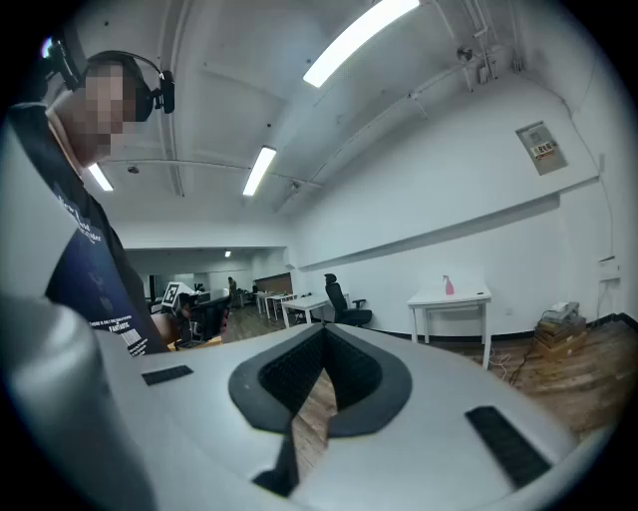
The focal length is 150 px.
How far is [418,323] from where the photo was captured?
5.974 ft

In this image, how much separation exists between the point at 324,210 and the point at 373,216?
123.4 centimetres

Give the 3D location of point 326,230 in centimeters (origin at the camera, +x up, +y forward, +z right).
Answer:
(45.2, 309.6, 9.3)

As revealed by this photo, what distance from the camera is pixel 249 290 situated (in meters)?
6.004

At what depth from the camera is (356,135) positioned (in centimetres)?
184.2

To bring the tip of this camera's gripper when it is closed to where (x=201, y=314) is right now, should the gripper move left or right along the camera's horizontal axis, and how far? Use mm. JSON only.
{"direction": "left", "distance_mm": 290}

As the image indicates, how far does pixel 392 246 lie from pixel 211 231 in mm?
3658

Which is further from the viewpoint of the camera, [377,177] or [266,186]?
[266,186]

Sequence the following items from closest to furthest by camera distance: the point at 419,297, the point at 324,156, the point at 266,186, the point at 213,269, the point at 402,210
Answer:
the point at 419,297
the point at 402,210
the point at 324,156
the point at 266,186
the point at 213,269

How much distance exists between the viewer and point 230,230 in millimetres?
3202

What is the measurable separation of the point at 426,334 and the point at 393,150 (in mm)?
2733

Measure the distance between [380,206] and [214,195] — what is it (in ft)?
12.052

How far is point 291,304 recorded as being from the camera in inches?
99.49

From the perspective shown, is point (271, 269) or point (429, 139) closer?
point (429, 139)

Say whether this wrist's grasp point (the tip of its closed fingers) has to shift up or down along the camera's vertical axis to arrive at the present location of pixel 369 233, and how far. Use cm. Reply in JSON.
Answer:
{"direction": "up", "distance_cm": 34.9}

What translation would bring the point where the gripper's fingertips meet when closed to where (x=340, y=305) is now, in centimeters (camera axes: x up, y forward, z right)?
(-84.6, 227.7, 31.2)

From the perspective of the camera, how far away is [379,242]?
2166 millimetres

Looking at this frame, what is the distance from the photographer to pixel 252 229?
3564 millimetres

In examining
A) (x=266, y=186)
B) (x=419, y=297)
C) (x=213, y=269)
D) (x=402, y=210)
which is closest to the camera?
(x=419, y=297)

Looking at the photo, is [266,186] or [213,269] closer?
[266,186]

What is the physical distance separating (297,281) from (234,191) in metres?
2.846

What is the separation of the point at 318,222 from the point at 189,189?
10.054 feet

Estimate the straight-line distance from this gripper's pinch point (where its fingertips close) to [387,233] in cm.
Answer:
220.5

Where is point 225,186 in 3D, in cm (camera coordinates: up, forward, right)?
(147.1, 286.5, -216.1)

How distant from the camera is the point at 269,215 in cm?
395.4

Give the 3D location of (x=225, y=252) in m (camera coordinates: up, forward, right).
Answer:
(-0.016, 5.690, -4.068)

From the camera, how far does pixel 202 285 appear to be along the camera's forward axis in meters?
5.000
